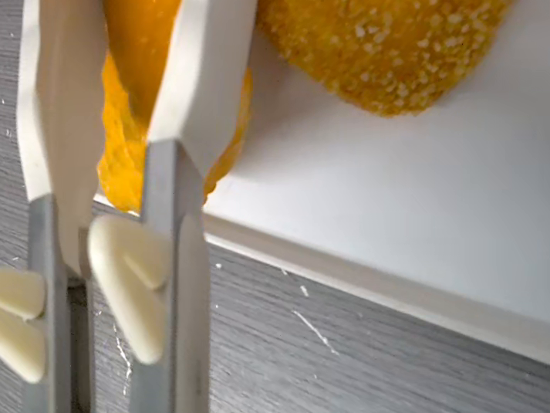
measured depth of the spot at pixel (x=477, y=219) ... 18.9 centimetres
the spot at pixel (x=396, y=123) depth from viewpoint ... 20.0 centimetres
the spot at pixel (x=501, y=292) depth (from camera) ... 18.5 centimetres
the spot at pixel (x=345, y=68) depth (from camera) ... 17.9 centimetres
